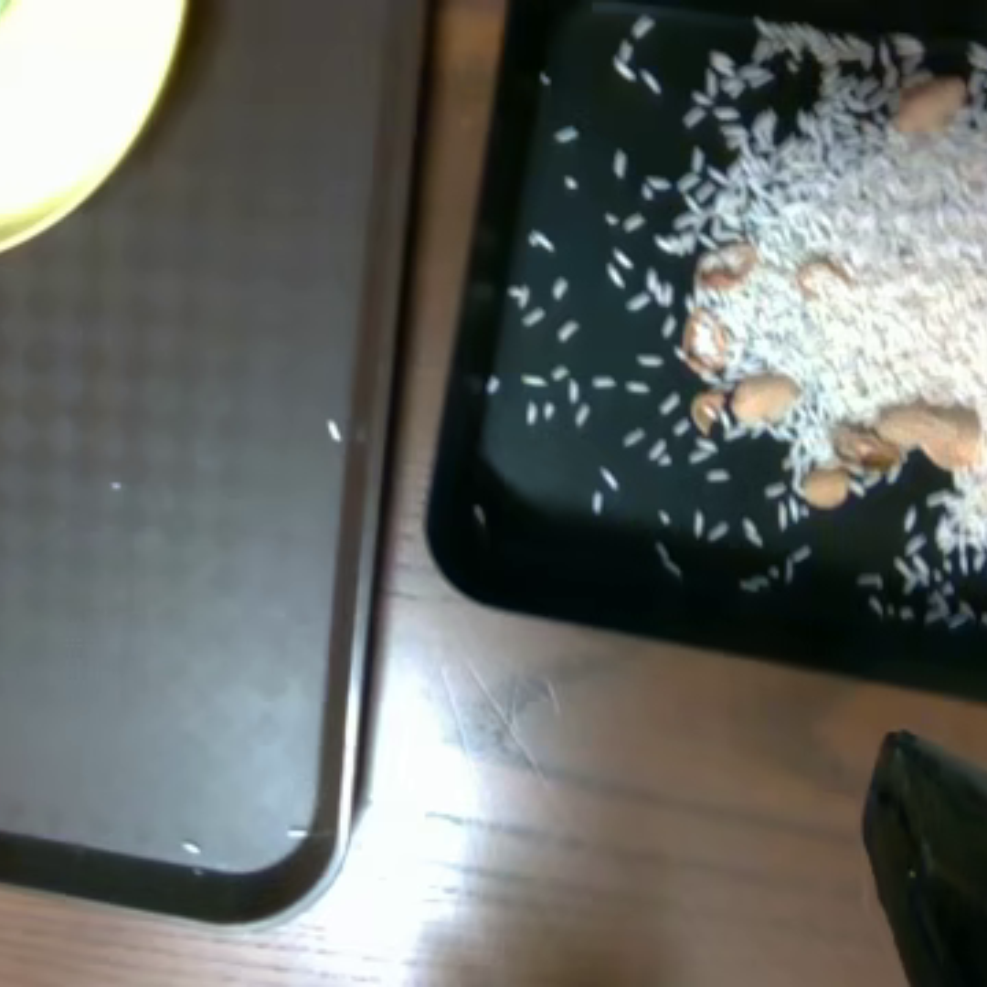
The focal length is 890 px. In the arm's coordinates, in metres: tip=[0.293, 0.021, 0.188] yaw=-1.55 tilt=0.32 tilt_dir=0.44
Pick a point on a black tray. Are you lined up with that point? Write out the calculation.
Black tray: pixel (555, 560)
Going straight down, the gripper lands at: (494, 515)
Error right in the image: about 0.020 m
Error up in the image: about -0.014 m
Image right, in the arm's axes = (cos(yaw), sin(yaw)) = (cos(-1.55), sin(-1.55)) = (0.021, -1.000)
Image up, in the arm's axes = (-sin(yaw), cos(yaw)) = (1.000, 0.021)
Move = error right * image right + error up * image up = 0.020 * (0.021, -1.000) + (-0.014) * (1.000, 0.021) = (-0.014, -0.020) m
Target = tip + move = (0.293, 0.021) + (-0.014, -0.020) = (0.279, 0.001) m
Distance to move = sqrt((-0.014)^2 + (-0.020)^2) = 0.024 m
Lined up (within 0.02 m)? 0.024 >= 0.02, so no
